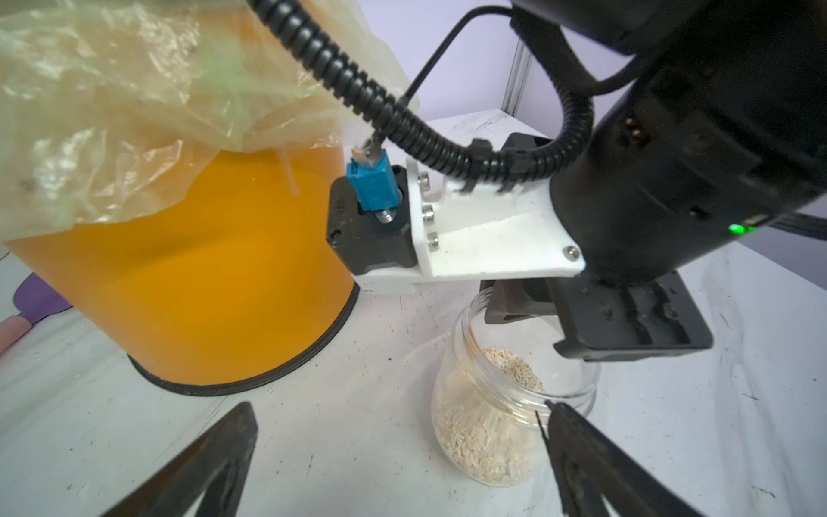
So how far away from us is the orange bin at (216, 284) in this picture in centimeters? Leave out the unit. Answer: 17.2
how far left-right is the orange bin relative to the hand
Report lengths in centimeters. Answer: left by 11.3
